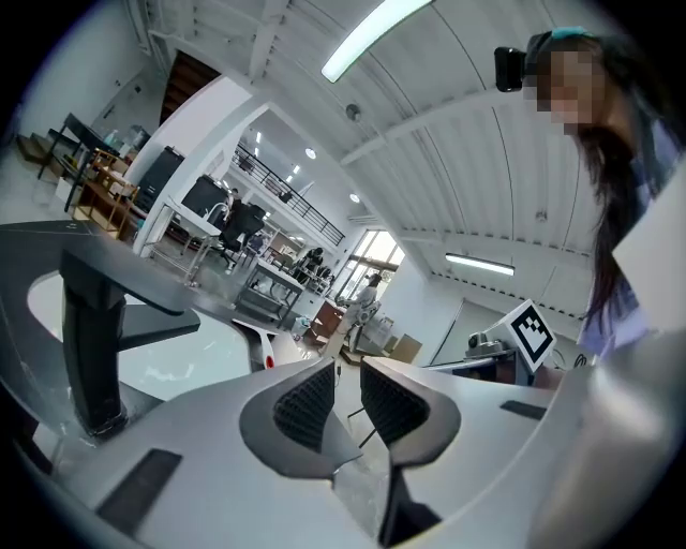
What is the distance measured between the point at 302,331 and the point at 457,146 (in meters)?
3.092

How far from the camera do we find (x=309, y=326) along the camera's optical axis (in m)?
2.476

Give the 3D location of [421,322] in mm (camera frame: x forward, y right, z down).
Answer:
(3828, 1959, 1169)

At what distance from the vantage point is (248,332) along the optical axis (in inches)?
16.21

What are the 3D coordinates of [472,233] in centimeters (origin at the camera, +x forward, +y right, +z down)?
(206.6, 194.6, -66.2)

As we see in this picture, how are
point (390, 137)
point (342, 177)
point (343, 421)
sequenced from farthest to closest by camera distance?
point (342, 177) > point (390, 137) > point (343, 421)

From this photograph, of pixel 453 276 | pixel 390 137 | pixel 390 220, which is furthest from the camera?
pixel 453 276

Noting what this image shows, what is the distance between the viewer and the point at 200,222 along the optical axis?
1457 mm

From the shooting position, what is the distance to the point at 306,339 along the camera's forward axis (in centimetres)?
255.2

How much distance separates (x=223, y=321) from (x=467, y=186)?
2420 millimetres

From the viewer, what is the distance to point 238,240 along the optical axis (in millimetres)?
2331

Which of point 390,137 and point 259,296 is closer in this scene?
point 390,137

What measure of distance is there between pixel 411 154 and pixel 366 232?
468.8 centimetres

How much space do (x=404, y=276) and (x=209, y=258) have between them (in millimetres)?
4742

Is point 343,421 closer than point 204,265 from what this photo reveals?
Yes

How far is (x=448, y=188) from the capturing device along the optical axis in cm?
171.1

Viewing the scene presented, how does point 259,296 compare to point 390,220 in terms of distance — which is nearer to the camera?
point 259,296

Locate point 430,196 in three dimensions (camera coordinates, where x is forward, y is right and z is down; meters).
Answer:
(2.041, 1.230, -1.149)

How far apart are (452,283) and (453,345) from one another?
5.033ft

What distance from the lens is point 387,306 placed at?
467.5cm

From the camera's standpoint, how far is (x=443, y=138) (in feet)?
3.945

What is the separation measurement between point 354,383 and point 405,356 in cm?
214.0

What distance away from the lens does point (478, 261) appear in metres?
2.059
